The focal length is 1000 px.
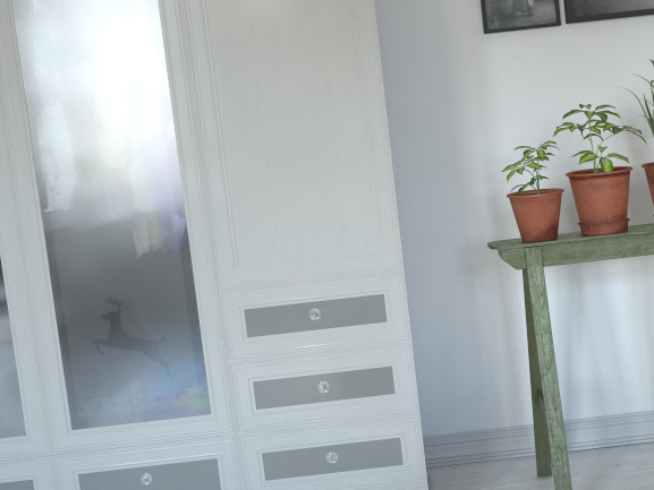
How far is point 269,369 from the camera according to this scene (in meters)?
2.63

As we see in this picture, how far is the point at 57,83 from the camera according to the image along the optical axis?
514 cm

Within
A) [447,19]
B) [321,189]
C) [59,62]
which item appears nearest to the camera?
[321,189]

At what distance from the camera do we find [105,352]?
5167 mm

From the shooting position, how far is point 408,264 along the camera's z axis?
332cm

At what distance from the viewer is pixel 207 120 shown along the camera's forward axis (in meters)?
2.55

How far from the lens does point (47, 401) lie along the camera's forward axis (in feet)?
8.76

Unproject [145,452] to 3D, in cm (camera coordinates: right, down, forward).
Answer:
(-46, 53, 267)

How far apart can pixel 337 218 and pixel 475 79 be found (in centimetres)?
93

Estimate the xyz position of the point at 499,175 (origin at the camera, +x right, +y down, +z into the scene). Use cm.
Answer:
(57, -23, 327)

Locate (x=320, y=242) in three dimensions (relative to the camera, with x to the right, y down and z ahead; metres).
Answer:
(-0.02, -0.01, 2.58)

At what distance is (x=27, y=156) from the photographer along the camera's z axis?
259 centimetres

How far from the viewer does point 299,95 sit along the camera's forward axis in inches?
99.8

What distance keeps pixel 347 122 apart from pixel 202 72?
15.1 inches

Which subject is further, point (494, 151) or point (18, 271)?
point (494, 151)

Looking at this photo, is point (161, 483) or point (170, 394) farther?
point (170, 394)

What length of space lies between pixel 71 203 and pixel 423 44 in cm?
247

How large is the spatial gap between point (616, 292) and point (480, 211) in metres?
0.53

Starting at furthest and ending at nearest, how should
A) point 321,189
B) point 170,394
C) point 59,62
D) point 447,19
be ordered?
point 59,62 > point 170,394 > point 447,19 > point 321,189

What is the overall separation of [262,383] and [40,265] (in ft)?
2.09

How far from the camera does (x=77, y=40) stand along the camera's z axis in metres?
5.25

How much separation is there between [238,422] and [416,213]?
1.00m

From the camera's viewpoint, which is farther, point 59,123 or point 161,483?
point 59,123
